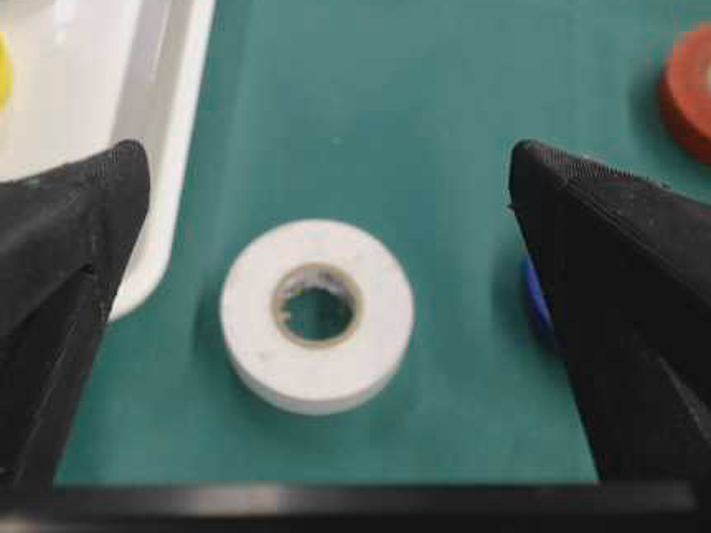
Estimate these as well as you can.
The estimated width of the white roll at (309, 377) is 7.5 cm.
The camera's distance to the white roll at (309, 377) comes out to 39.9 cm.
